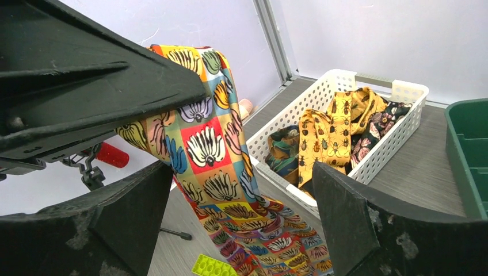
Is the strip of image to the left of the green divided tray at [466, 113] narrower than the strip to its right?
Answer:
no
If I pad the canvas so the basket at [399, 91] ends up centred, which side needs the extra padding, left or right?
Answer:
right
